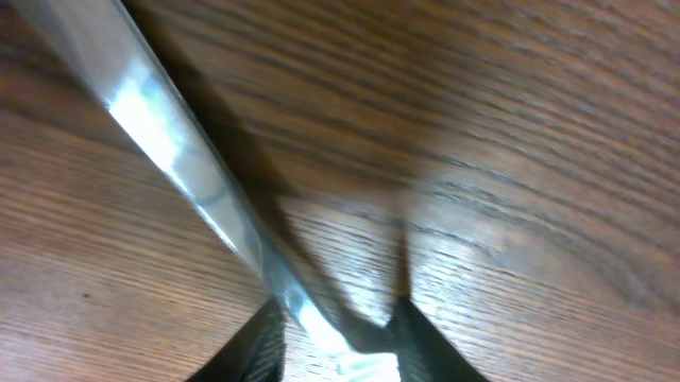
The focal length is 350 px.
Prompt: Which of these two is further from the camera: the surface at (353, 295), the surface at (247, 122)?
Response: the surface at (353, 295)

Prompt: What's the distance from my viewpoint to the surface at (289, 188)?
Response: about 0.080 m

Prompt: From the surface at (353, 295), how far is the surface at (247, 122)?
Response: about 0.054 m

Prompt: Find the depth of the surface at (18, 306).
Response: about 0.097 m

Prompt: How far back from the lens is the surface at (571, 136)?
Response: about 0.074 m

